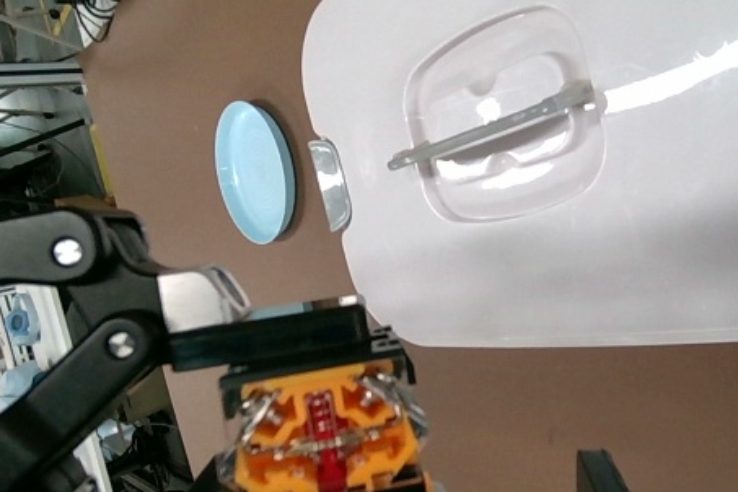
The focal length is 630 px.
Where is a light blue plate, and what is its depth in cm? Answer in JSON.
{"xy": [251, 150], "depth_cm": 81.3}
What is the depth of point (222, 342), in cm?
10.0
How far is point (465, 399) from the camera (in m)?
0.62
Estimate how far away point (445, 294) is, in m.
0.38
